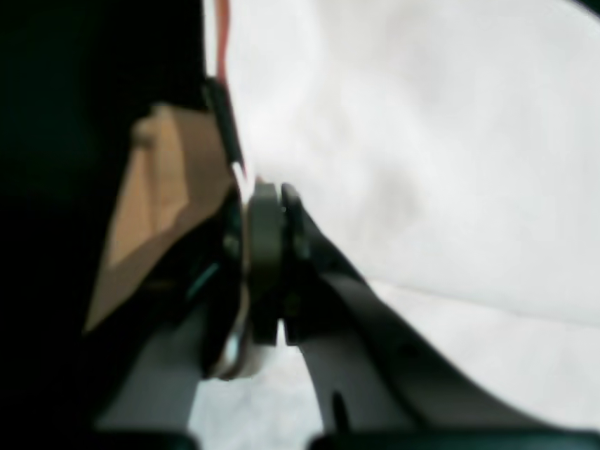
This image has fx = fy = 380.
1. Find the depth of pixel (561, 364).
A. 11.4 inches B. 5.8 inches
B. 5.8 inches
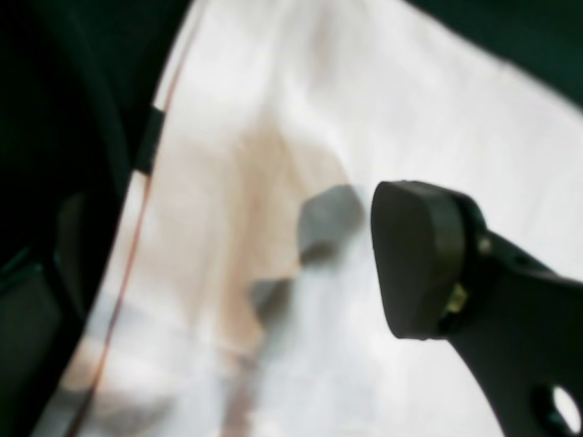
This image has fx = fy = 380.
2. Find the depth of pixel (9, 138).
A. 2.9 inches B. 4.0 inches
B. 4.0 inches
